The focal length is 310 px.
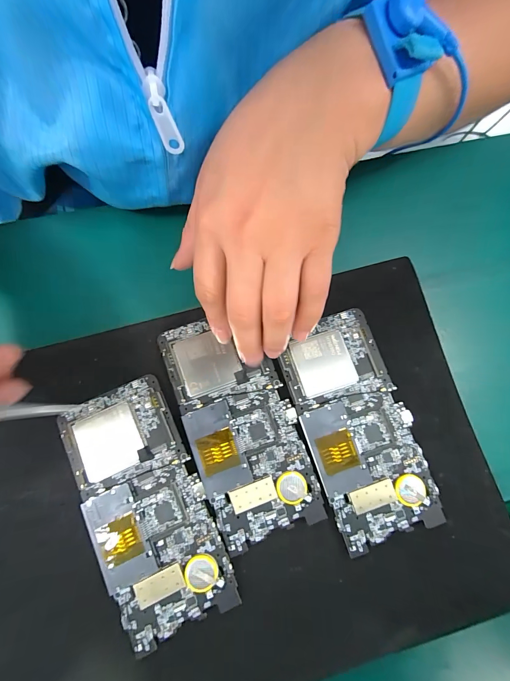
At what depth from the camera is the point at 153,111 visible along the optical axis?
0.502 ft

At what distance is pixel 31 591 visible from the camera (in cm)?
18.7

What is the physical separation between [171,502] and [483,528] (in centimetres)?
20.8

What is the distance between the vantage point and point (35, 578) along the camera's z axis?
7.45 inches

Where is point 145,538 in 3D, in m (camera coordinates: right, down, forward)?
(-0.070, 0.127, 0.189)

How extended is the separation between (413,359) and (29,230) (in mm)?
315

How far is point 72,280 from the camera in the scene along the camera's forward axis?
0.820 ft

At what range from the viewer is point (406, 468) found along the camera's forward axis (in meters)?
0.210

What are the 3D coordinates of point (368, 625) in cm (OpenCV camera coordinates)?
(7.0, 17.7, 18.5)

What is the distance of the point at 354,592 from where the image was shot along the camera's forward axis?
0.629ft

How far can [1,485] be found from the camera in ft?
0.654

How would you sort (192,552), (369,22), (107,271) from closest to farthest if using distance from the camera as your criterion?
(369,22)
(192,552)
(107,271)

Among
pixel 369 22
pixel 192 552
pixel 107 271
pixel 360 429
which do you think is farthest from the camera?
pixel 107 271

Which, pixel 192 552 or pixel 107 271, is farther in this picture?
pixel 107 271

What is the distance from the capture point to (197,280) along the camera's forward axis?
181 mm

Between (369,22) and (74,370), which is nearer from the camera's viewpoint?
(369,22)

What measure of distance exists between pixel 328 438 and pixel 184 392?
0.105 meters

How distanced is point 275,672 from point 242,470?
0.116 meters

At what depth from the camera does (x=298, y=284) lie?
16.4 cm

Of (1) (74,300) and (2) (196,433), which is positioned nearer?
(2) (196,433)

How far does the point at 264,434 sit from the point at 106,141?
0.642 feet

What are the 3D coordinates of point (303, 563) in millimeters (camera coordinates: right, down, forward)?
(31, 146, 195)

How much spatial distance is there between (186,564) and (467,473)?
0.199m
